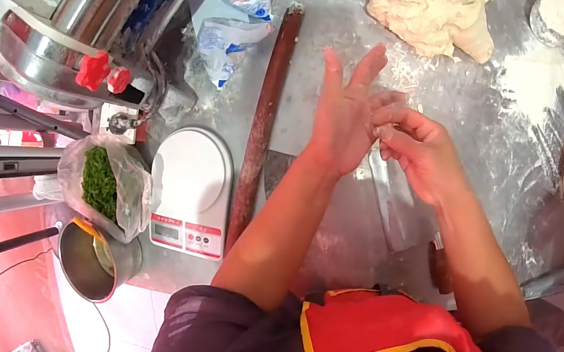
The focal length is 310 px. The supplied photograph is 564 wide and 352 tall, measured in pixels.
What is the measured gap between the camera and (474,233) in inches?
11.52

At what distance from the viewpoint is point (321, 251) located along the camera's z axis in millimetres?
522

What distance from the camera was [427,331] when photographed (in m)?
0.21

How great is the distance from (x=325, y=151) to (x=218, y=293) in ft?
0.61

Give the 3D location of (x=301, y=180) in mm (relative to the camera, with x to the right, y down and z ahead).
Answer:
(20, 5, 320)

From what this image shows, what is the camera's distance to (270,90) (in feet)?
1.62

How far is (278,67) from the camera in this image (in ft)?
1.60

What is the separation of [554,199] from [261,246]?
59.3cm

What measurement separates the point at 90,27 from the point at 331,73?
24.7cm

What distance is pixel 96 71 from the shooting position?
235 millimetres

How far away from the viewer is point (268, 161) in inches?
20.86

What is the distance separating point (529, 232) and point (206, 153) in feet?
2.06

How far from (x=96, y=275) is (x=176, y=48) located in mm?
490

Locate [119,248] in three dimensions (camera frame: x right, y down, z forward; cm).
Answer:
(-30.9, 13.5, 52.0)

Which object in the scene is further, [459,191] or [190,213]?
[190,213]

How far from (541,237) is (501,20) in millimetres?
458

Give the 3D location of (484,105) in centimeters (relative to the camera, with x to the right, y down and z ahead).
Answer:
(36.6, -13.0, 47.3)

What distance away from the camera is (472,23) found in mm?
397

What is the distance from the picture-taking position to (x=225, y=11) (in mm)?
518
